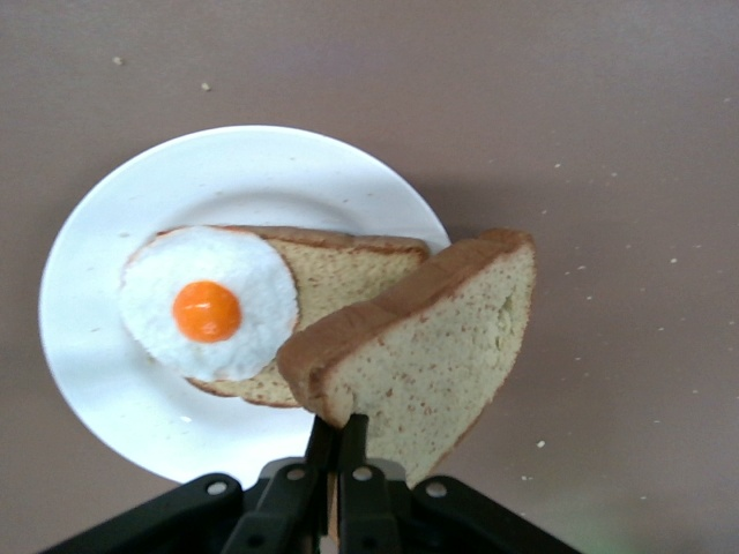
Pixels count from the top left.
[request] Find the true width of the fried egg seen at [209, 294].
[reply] Just about 3.6in.
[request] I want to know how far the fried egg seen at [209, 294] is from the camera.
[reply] The fried egg seen at [209, 294] sits about 9.0in away.
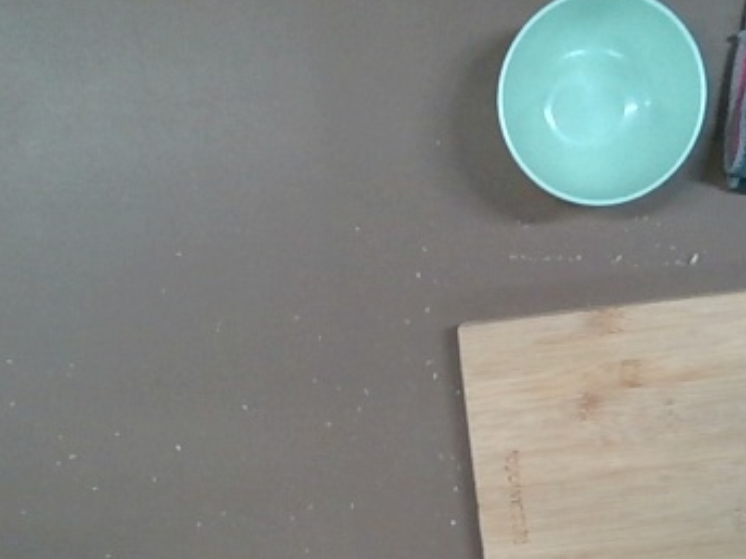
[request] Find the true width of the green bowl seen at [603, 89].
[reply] Just about 4.7in.
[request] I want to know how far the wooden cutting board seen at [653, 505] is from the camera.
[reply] The wooden cutting board seen at [653, 505] sits about 22.4in away.
